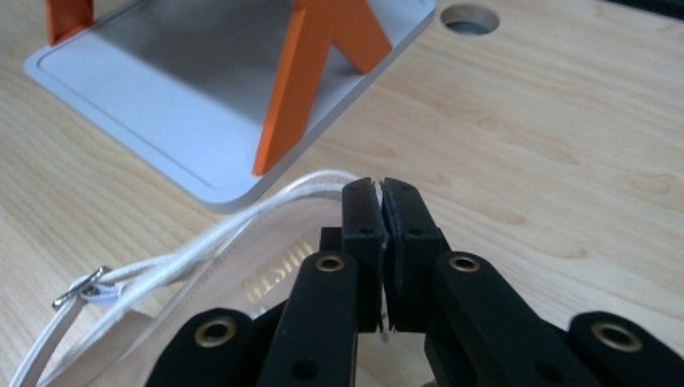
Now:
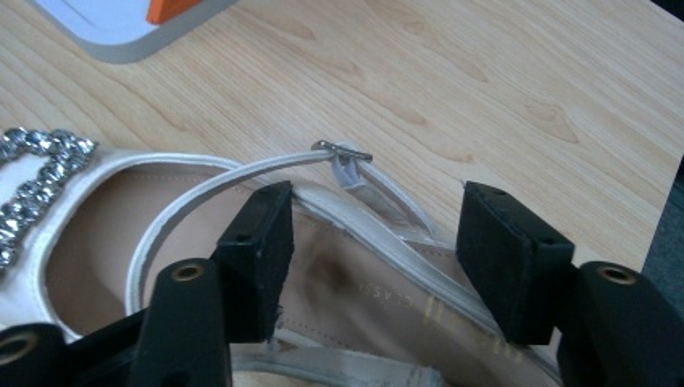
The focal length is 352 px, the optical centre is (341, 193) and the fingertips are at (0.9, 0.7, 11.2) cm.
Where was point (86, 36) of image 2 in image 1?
[205, 196]
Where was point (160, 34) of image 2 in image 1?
[263, 182]
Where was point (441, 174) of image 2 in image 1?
[556, 276]
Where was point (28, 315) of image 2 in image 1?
out of view
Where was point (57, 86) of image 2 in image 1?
[183, 241]
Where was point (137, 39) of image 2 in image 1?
[247, 192]
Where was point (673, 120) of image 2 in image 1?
out of view
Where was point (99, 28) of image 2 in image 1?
[215, 187]
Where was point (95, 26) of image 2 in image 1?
[212, 187]
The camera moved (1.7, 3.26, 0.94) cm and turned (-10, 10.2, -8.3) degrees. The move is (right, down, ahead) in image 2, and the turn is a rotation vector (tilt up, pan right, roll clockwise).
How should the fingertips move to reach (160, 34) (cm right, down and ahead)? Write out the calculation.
Match in image 1: (263, 182)
Lens distortion: small
Corrected for the turn = (263, 182) rotated by (10, -10.2, 8.3) degrees = (198, 100)
Parallax in y = 100 - 34 = 66 px
Pixels from centre = 100 - 193 = -93 px
Depth = (focal length * move down - pixels from centre * move ahead) / parallax = (352 * 3.26 - (-93) * 0.94) / 66 = (1147.52 - (-87.42)) / 66 = 1234.94 / 66 = 18.7 cm
Right of the camera ~ -9.7 cm
Down from the camera ~ -8.6 cm
Offset = (right, down, depth) - fingertips = (-9.7, -8.6, 18.7) - (0.9, 0.7, 11.2) = (-10.6, -9.3, 7.5) cm
Is that point where the fingertips would close? no
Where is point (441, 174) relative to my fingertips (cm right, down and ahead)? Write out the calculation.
Match in image 1: (556, 276)
Lens distortion: small
Corrected for the turn = (556, 276) rotated by (10, -10.2, 8.3) degrees = (465, 232)
Parallax in y = 232 - 174 = 58 px
Pixels from centre = 232 - 193 = 39 px
Depth = (focal length * move down - pixels from centre * move ahead) / parallax = (352 * 3.26 - 39 * 0.94) / 58 = (1147.52 - 36.66) / 58 = 1110.86 / 58 = 19.2 cm
Right of the camera = (x - centre x) * depth / focal length = (441 - 341) * 19.2 / 352 = 5.5 cm
Down from the camera = (y - centre y) * depth / focal length = (174 - 193) * 19.2 / 352 = -1.0 cm
Offset = (right, down, depth) - fingertips = (5.5, -1.0, 19.2) - (0.9, 0.7, 11.2) = (4.6, -1.7, 8.0) cm
Is that point where the fingertips would close? no
